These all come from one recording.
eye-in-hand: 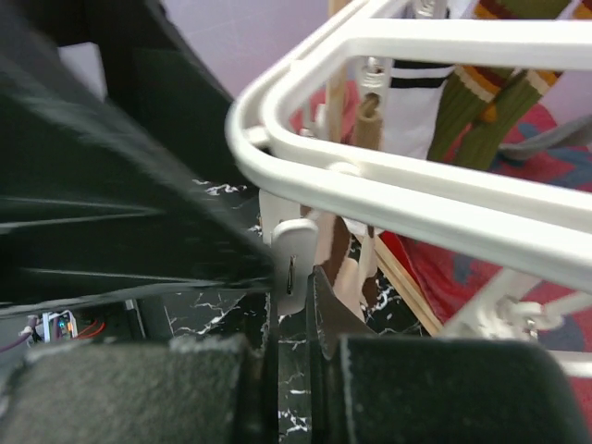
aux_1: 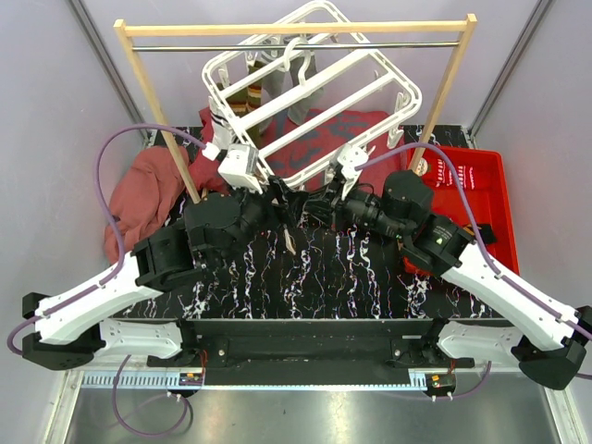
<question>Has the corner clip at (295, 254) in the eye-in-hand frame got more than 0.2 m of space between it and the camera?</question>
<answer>No</answer>
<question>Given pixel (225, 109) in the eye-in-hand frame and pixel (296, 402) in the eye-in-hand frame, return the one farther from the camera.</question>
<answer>Pixel (296, 402) in the eye-in-hand frame</answer>
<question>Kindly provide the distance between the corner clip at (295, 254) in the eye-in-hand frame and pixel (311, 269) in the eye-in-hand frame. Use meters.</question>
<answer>0.010 m</answer>
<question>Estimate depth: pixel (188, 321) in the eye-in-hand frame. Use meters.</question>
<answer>0.533 m</answer>
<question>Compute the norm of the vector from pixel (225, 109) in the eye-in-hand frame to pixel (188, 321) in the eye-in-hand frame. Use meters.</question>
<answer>0.453 m</answer>
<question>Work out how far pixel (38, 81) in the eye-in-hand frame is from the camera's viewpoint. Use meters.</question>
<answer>0.067 m</answer>
